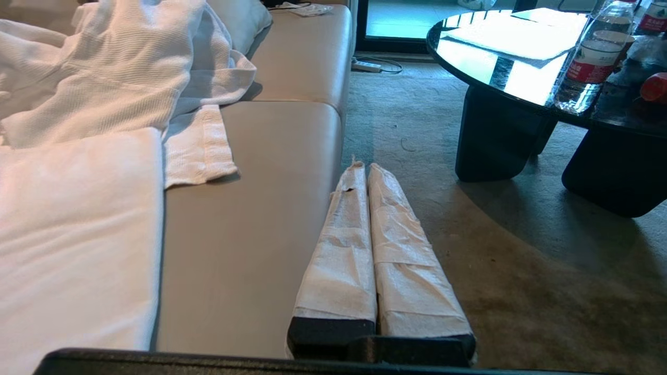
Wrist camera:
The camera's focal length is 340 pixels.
For this image, is the camera closer to the point at column 261, row 148 or not, when compared with the point at column 490, row 142? True or false?
Answer:
true
